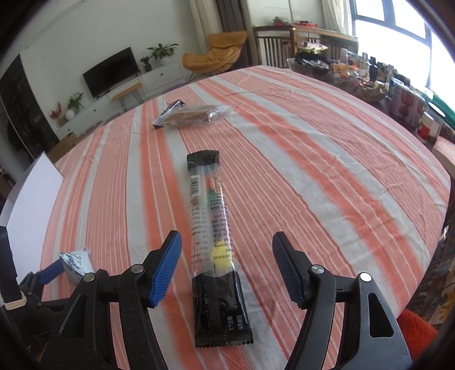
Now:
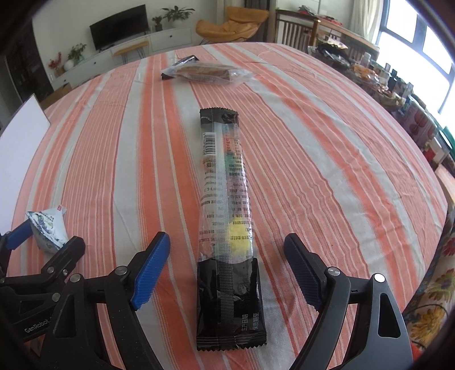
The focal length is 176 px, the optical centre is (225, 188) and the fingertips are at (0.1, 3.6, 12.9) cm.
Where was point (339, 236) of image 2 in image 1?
[316, 244]
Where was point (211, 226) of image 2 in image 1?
[199, 251]
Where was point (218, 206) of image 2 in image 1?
[203, 235]
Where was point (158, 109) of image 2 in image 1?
[154, 158]
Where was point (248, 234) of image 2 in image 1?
[227, 253]
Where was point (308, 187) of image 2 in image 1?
[283, 205]
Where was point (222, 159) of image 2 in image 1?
[204, 197]
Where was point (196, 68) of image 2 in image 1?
[181, 114]
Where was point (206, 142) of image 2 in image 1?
[192, 184]
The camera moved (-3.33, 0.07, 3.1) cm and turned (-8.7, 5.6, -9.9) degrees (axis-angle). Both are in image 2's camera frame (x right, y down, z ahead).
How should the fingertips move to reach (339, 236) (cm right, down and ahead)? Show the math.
In image 1: (316, 244)
Lens distortion: too large to triangulate
Depth by eye ≈ 11.5 cm
Right of the camera ≈ 9.1 cm
Down from the camera ≈ 3.9 cm
From the fingertips = (right, down, depth) − fingertips = (9.1, 3.9, 11.5) − (0.1, 3.6, 12.9) = (9.0, 0.3, -1.4) cm
Between the fingers? no
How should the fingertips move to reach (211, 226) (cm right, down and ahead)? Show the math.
In image 1: (199, 251)
Lens distortion: small
Corrected for the turn = (199, 251) rotated by (8.7, -5.6, 9.9) degrees = (174, 217)
Parallax in x = 174 − 211 = -37 px
Pixels from centre = 174 − 225 = -51 px
Depth = (focal length × move right − pixels from centre × move ahead) ÷ parallax = (176 × (-3.33) − (-51) × 3.1) ÷ (-37) = (-586.08 − (-158.1)) ÷ (-37) = -427.98 ÷ (-37) = 11.6 cm
Right of the camera = (x − centre x) × depth ÷ focal length = (211 − 225) × 11.6 ÷ 176 = -0.9 cm
Down from the camera = (y − centre y) × depth ÷ focal length = (226 − 188) × 11.6 ÷ 176 = 2.5 cm
From the fingertips = (right, down, depth) − fingertips = (-0.9, 2.5, 11.6) − (0.1, 3.6, 12.9) = (-1.0, -1.1, -1.3) cm
Between the fingers? maybe
